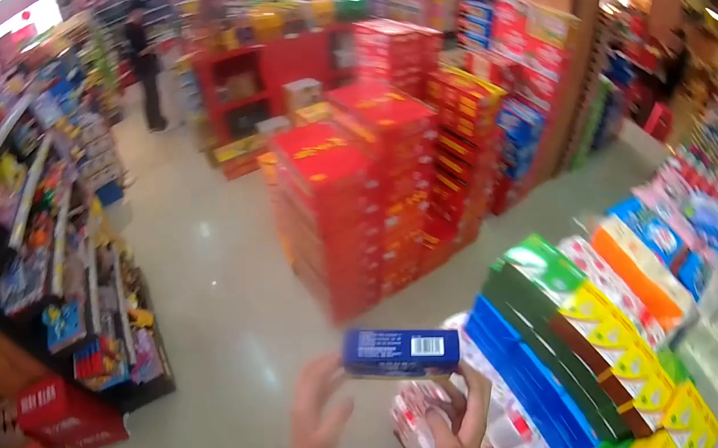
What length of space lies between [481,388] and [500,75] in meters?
2.05

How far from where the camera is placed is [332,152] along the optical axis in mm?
1258

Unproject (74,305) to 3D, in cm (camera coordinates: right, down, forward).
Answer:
(-112.5, 30.5, 102.4)

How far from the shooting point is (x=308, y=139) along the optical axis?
1.34 metres

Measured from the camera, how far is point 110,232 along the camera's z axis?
1868 mm

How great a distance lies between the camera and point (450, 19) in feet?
11.42

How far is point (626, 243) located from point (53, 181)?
92.73 inches

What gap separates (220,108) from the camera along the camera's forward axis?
7.625ft

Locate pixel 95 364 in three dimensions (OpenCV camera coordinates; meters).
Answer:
(-1.084, 0.565, 1.058)

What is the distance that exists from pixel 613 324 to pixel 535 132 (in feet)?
6.02

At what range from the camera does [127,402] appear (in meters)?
1.31

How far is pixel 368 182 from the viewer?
1272 millimetres

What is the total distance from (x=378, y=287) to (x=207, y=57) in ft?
6.32

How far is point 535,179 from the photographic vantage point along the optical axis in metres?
2.53

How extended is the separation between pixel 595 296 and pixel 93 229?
204.5 cm

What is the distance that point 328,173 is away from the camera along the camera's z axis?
1.21 m

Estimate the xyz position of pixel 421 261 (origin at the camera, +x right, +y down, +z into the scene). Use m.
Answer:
(0.347, 0.205, 1.913)
